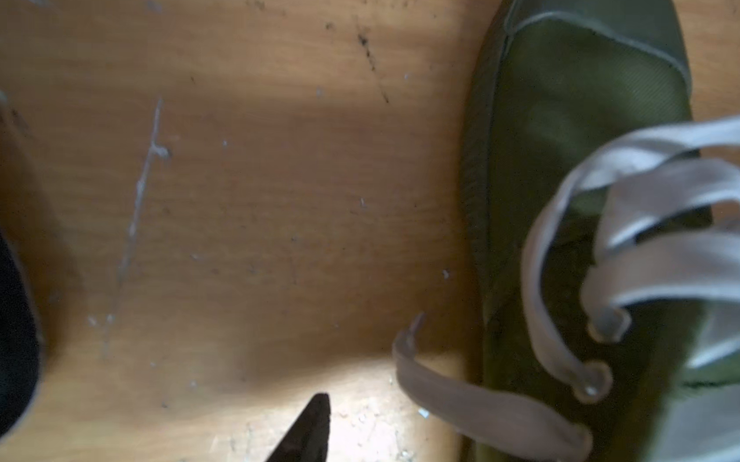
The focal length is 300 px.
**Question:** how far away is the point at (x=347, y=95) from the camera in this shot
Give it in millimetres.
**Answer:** 118 millimetres

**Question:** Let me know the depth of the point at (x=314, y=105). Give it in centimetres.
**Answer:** 11.5 centimetres

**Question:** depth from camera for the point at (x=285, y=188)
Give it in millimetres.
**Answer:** 114 millimetres

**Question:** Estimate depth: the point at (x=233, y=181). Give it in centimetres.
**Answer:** 11.1 centimetres

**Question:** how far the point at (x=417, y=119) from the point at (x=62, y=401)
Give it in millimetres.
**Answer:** 153 millimetres

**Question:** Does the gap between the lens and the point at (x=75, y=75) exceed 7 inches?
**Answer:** no

